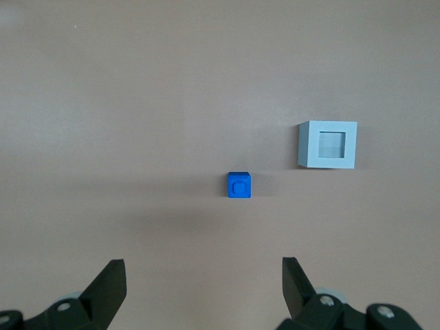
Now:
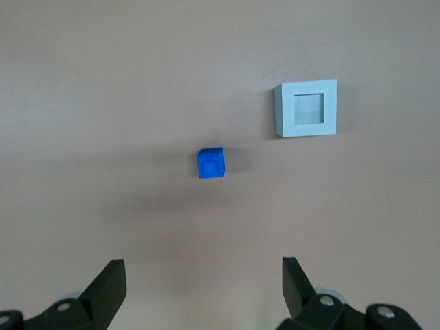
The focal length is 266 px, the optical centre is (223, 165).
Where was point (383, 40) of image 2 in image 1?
[396, 93]
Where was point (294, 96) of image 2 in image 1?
[319, 132]
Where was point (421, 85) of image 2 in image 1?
[427, 134]
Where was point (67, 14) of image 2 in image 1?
[127, 46]
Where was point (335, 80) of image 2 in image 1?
[355, 122]
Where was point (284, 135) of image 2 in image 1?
[308, 165]
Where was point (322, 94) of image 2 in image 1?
[344, 133]
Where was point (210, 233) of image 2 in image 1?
[228, 251]
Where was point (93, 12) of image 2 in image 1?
[150, 47]
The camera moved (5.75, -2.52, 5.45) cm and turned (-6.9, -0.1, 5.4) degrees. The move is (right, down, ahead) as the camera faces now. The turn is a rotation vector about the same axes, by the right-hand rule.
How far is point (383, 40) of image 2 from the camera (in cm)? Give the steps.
Match in image 1: (396, 93)
Lens distortion: small
With the camera's turn undone = (396, 93) rotated by (6.9, 0.1, -5.4) degrees = (395, 40)
Parallax in x = 395 - 383 = 12 px
Pixels from centre = 395 - 223 = 172 px
Depth = (focal length * move right - pixels from centre * move ahead) / parallax = (266 * 5.75 - 172 * 5.45) / 12 = (1529.5 - 937.4) / 12 = 592.1 / 12 = 49.3 cm
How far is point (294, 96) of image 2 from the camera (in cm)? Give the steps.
Match in image 1: (319, 132)
Lens distortion: small
With the camera's turn undone = (319, 132) rotated by (6.9, 0.1, -5.4) degrees = (317, 90)
Parallax in x = 317 - 294 = 23 px
Pixels from centre = 317 - 223 = 94 px
Depth = (focal length * move right - pixels from centre * move ahead) / parallax = (266 * 5.75 - 94 * 5.45) / 23 = (1529.5 - 512.3) / 23 = 1017.2 / 23 = 44.2 cm
